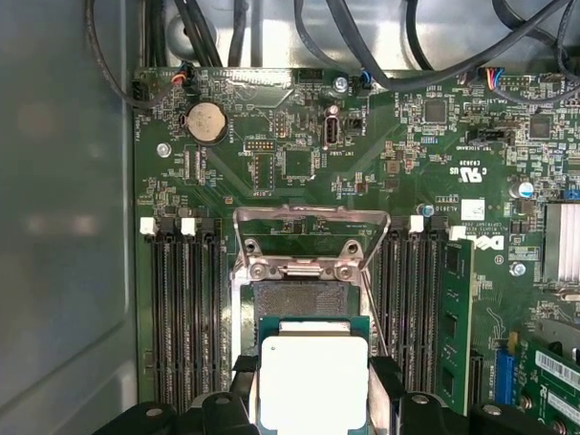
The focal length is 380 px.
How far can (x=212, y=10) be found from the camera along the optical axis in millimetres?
219

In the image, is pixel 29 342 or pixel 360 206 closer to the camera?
pixel 29 342

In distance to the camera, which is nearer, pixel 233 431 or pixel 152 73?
pixel 233 431

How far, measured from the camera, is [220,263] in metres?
0.207

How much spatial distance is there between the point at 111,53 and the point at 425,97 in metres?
0.163

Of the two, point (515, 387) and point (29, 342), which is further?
point (515, 387)

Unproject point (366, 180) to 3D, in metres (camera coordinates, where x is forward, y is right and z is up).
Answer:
(0.207, 0.042, 0.020)

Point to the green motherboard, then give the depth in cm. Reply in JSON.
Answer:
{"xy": [303, 163], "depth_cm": 20.7}

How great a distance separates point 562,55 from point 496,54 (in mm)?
43

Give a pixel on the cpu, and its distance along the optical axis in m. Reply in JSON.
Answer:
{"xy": [314, 398], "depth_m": 0.143}

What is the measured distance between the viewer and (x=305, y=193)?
0.681ft

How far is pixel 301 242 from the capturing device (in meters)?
0.208

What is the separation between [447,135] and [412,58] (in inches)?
1.96

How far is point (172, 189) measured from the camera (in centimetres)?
20.7

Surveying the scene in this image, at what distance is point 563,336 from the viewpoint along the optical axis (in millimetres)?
169

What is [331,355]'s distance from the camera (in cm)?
14.3

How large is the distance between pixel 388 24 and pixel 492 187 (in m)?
0.110

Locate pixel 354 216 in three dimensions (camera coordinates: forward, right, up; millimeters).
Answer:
(206, 35, 0)

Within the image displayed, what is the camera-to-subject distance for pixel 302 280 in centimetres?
20.5

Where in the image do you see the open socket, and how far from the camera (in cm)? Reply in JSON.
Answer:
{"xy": [301, 302], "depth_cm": 20.5}
